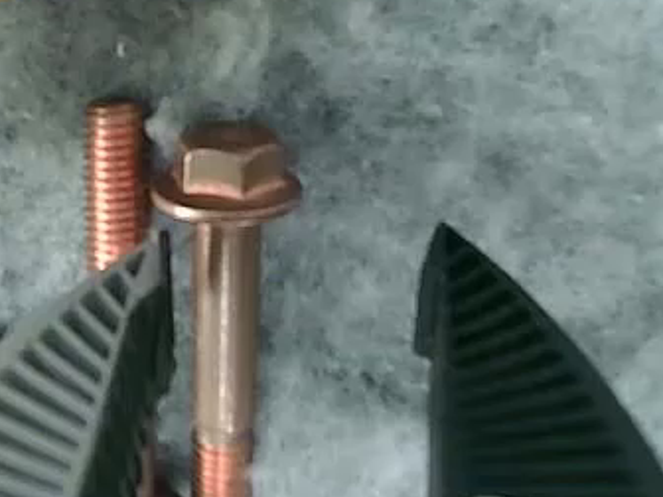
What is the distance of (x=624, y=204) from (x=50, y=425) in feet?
0.30

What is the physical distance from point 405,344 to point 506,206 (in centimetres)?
3.0

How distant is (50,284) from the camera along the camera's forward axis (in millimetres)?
153

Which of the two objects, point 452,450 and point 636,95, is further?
point 636,95

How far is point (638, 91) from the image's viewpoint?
0.443ft

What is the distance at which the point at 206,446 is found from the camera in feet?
0.50

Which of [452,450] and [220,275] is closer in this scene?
[452,450]

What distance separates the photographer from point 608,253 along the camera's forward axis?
14.3 cm

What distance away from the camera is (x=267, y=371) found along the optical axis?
158mm

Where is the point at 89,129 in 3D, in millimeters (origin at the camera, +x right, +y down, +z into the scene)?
(-38, -19, 137)

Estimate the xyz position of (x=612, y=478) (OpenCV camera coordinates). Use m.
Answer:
(0.027, 0.022, 0.090)

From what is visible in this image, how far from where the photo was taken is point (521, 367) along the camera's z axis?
0.10 meters

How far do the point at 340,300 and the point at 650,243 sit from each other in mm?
50

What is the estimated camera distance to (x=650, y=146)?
0.14 metres

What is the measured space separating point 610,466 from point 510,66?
6.6 cm

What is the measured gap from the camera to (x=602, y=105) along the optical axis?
136 millimetres

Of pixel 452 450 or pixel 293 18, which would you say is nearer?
pixel 452 450

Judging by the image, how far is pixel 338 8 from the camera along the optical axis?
0.13 meters

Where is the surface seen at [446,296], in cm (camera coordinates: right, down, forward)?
(1.5, 0.6, 11.7)

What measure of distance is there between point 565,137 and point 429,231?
2.6 cm

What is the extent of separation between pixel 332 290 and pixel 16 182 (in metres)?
0.06
